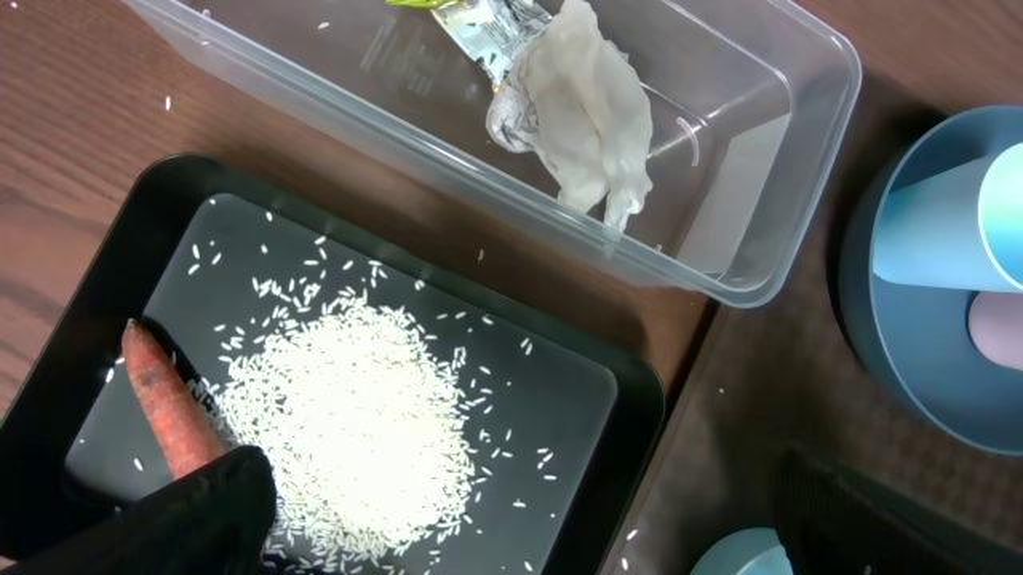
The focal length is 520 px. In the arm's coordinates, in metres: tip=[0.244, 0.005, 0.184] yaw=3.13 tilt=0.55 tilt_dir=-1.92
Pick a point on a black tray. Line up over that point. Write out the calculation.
Black tray: pixel (581, 406)
Where the gripper would land: (442, 368)
Error right in the image ≈ 0.078 m
Error up in the image ≈ -0.022 m
Image right, in the arm's axes = (cos(yaw), sin(yaw)) = (cos(3.13), sin(3.13)) = (-1.000, 0.012)
Image up, in the arm's axes = (-sin(yaw), cos(yaw)) = (-0.012, -1.000)
Move = error right × image right + error up × image up = 0.078 × (-1.000, 0.012) + (-0.022) × (-0.012, -1.000) = (-0.078, 0.023) m
Goal = tip + move = (0.244, 0.005) + (-0.078, 0.023) = (0.166, 0.028) m
Length of the move = √((-0.078)² + 0.023²) = 0.081 m
Already lined up (within 0.02 m)? 0.081 ≥ 0.02, so no
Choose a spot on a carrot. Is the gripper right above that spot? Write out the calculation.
Carrot: pixel (186, 436)
Where the gripper would land: (442, 368)
Error right in the image ≈ -0.121 m
Error up in the image ≈ -0.029 m
Image right, in the arm's axes = (cos(yaw), sin(yaw)) = (cos(3.13), sin(3.13)) = (-1.000, 0.012)
Image up, in the arm's axes = (-sin(yaw), cos(yaw)) = (-0.012, -1.000)
Move = error right × image right + error up × image up = -0.121 × (-1.000, 0.012) + (-0.029) × (-0.012, -1.000) = (0.121, 0.028) m
Goal = tip + move = (0.244, 0.005) + (0.121, 0.028) = (0.365, 0.033) m
Length of the move = √(0.121² + 0.028²) = 0.124 m
Lined up (within 0.02 m)? 0.124 ≥ 0.02, so no
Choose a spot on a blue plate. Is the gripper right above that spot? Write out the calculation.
Blue plate: pixel (903, 320)
Where the gripper would land: (442, 368)
Error right in the image ≈ 0.296 m
Error up in the image ≈ 0.029 m
Image right, in the arm's axes = (cos(yaw), sin(yaw)) = (cos(3.13), sin(3.13)) = (-1.000, 0.012)
Image up, in the arm's axes = (-sin(yaw), cos(yaw)) = (-0.012, -1.000)
Move = error right × image right + error up × image up = 0.296 × (-1.000, 0.012) + 0.029 × (-0.012, -1.000) = (-0.296, -0.025) m
Goal = tip + move = (0.244, 0.005) + (-0.296, -0.025) = (-0.052, -0.020) m
Length of the move = √((-0.296)² + (-0.025)²) = 0.297 m
Lined up (within 0.02 m)? 0.297 ≥ 0.02, so no
